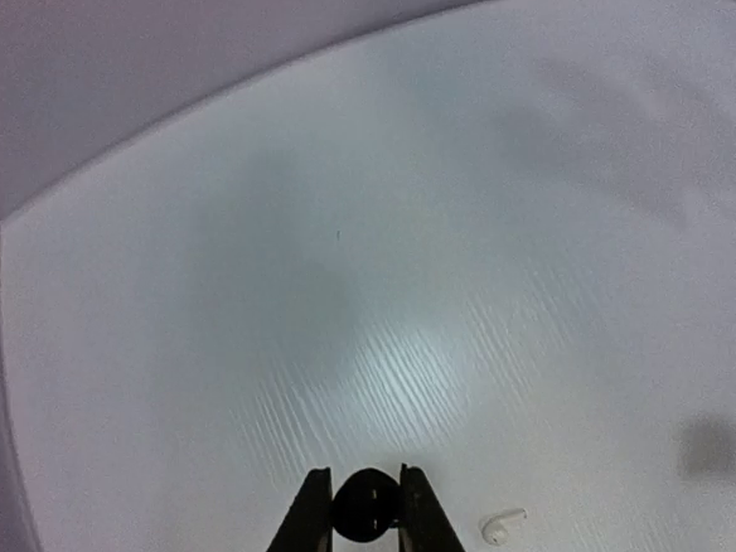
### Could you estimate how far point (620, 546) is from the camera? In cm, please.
22.5

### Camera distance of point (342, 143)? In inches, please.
14.0

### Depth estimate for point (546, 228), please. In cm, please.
31.1

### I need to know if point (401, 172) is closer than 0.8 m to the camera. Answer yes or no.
yes

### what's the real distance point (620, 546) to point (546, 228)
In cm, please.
24.6

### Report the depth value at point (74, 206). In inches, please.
14.4

